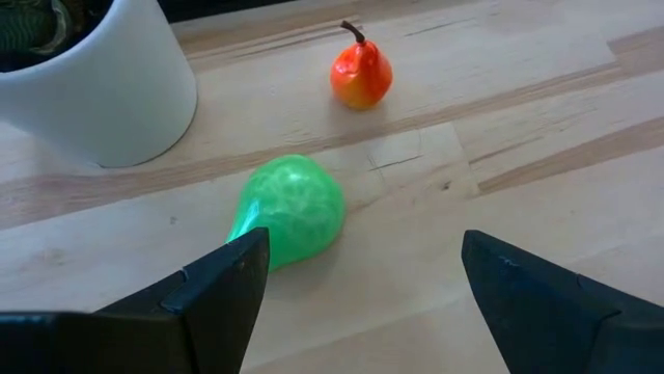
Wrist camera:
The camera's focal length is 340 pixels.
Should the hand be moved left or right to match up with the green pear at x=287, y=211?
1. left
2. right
1. left
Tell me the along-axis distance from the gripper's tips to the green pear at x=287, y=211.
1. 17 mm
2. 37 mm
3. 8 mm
2. 37 mm
